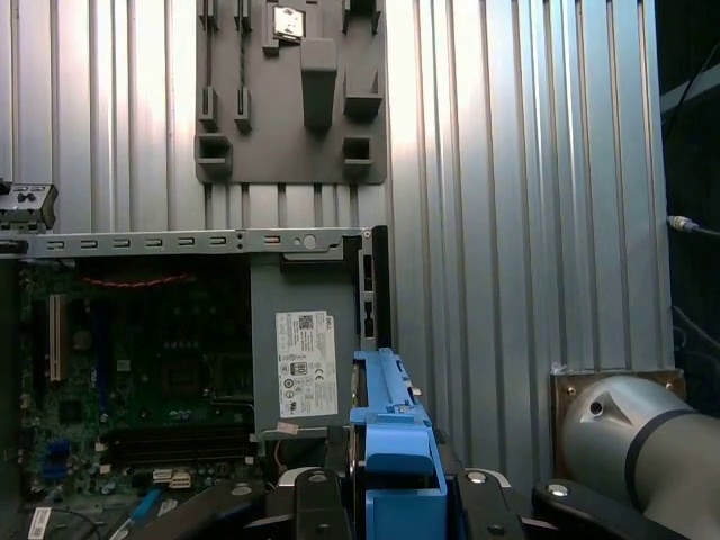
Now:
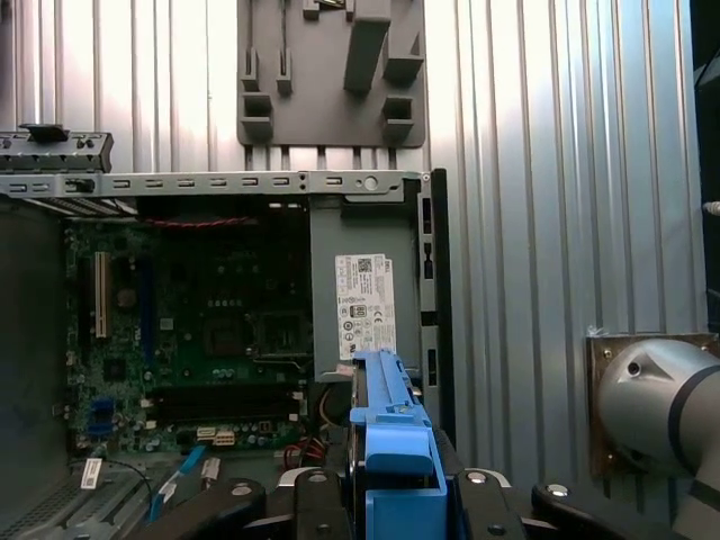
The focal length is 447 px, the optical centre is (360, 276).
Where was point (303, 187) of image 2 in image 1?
[240, 246]
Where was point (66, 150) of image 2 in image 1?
[7, 203]
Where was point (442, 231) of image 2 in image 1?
[384, 286]
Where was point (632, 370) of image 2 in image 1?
[595, 410]
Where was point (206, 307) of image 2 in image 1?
[163, 348]
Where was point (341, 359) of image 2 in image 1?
[281, 417]
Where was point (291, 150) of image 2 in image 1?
[251, 187]
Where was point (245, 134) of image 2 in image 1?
[203, 173]
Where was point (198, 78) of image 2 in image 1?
[157, 115]
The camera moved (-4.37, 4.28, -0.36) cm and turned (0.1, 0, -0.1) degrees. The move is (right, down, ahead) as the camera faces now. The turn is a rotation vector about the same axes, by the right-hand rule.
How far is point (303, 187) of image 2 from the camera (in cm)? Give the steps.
In image 1: (240, 246)
Lens distortion: small
Without the rotation = (240, 246) rotated by (-0.1, 0, 0.1) degrees = (240, 247)
Disparity in x = 240 - 303 = -63 px
Pixels from centre = 240 - 360 = -120 px
Depth = (focal length * move right - pixels from centre * move ahead) / disparity = (447 * (-4.37) - (-120) * (-0.36)) / (-63) = (-1953.39 - 43.2) / (-63) = -1996.59 / (-63) = 31.7 cm
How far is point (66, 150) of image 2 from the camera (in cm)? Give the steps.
In image 1: (7, 203)
Lens distortion: small
Without the rotation = (7, 203) rotated by (-0.1, 0, 0.1) degrees = (7, 203)
Disparity in x = 7 - 66 = -59 px
Pixels from centre = 7 - 360 = -353 px
Depth = (focal length * move right - pixels from centre * move ahead) / disparity = (447 * (-4.37) - (-353) * (-0.36)) / (-59) = (-1953.39 - 127.08) / (-59) = -2080.47 / (-59) = 35.3 cm
